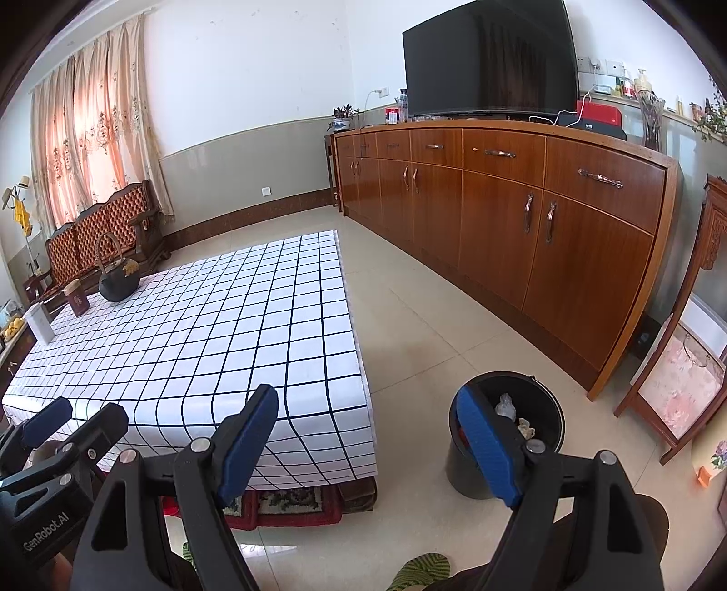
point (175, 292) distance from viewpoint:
53.8 cm.
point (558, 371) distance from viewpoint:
78.9 cm.
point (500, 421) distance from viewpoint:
8.4 cm.
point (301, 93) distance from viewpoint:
208.3 cm.
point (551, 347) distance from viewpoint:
82.0 cm.
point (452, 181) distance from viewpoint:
103.1 cm.
